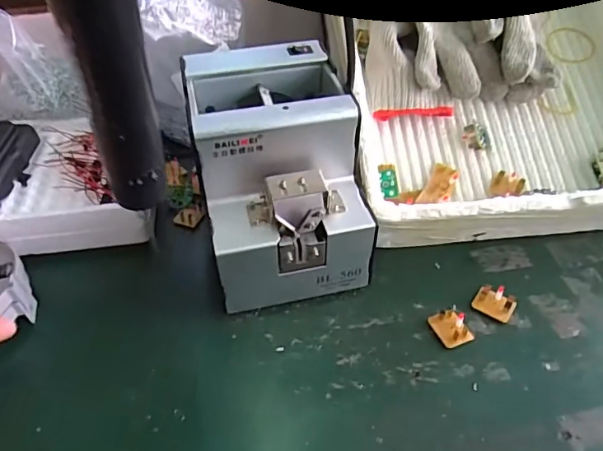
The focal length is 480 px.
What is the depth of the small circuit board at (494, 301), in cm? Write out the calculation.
Opposite edges: (477, 291), (514, 311)
Physical size ≈ 3.5 cm
Apparent size = √((514 − 477)² + (311 − 291)²) = 42 px
Distance from the camera = focal length × physical size / apparent size = 480 × 3.5 / 42 = 40.0 cm
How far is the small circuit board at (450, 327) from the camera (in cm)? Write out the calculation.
Opposite edges: (442, 310), (458, 346)
Physical size ≈ 3.1 cm
Apparent size = √((458 − 442)² + (346 − 310)²) = 39 px
Distance from the camera = focal length × physical size / apparent size = 480 × 3.1 / 39 = 38.2 cm
